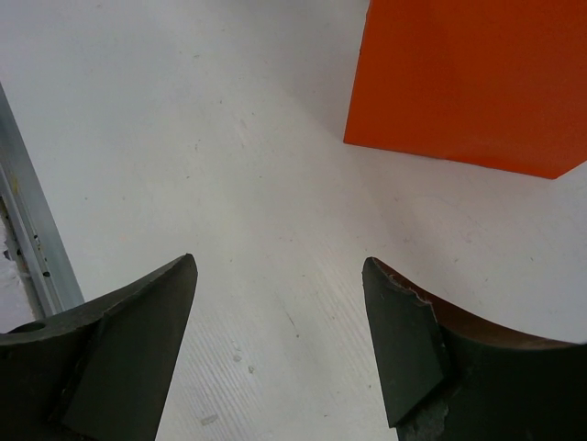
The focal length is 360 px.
Q1. Which object lies further away from the lens, the spot at (489,108) or the spot at (164,123)?
(A) the spot at (164,123)
(B) the spot at (489,108)
A1. A

Q2. Which object lies further away from the lens, the spot at (252,31) or the spot at (93,302)?
(A) the spot at (93,302)
(B) the spot at (252,31)
A2. B

Q3. Which object lies further away from the lens, the spot at (404,158) or the spot at (415,15)?
(A) the spot at (404,158)
(B) the spot at (415,15)
A3. A

Q4. distance from camera to the spot at (366,242)?
(A) 15.8 cm
(B) 33.3 cm
A4. B

Q5. How long would a straight line from the spot at (404,158) to the spot at (252,31) be?
(A) 22.4 cm
(B) 45.5 cm
A5. A

